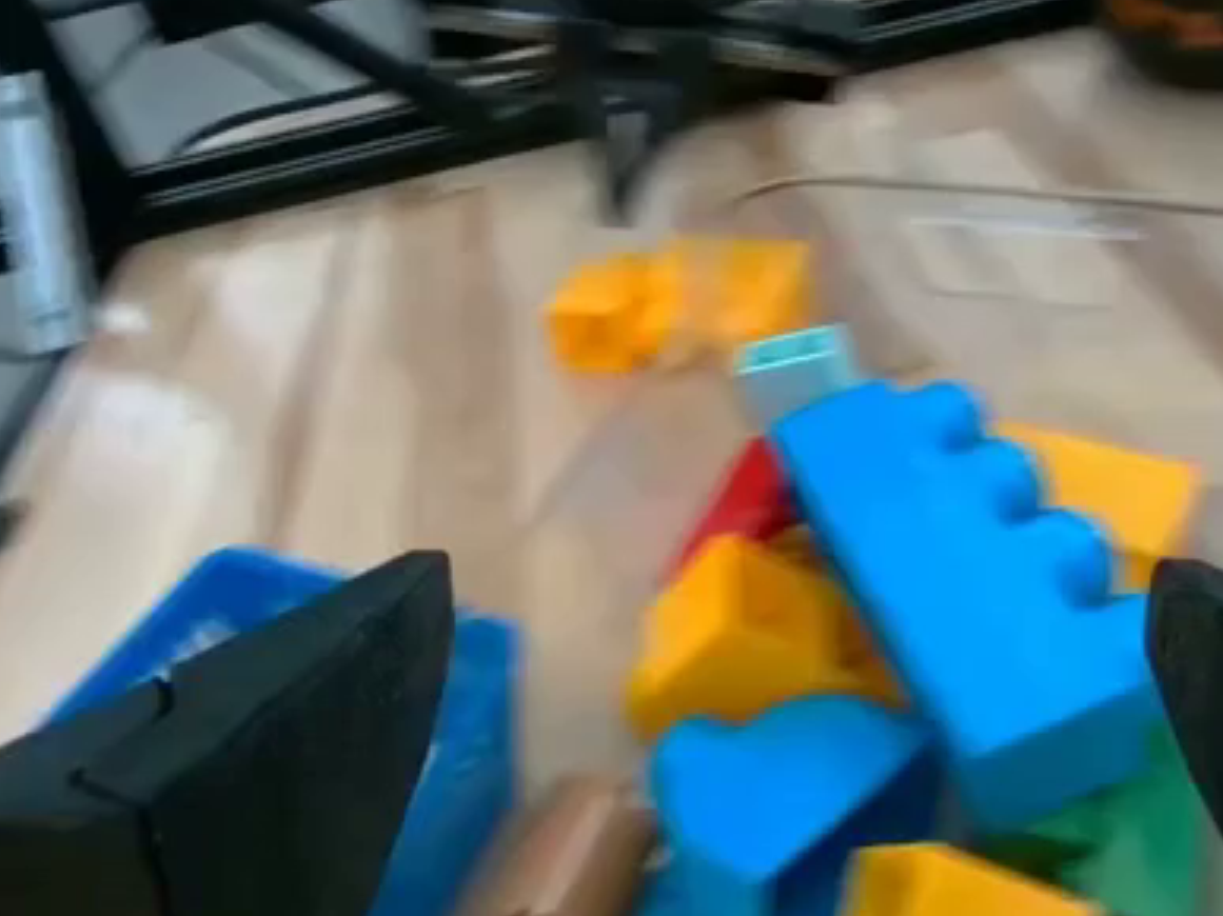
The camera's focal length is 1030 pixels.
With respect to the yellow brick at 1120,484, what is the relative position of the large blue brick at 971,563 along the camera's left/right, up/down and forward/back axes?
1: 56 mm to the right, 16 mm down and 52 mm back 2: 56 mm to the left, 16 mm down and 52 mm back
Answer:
2
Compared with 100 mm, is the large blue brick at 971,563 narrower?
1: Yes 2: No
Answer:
1
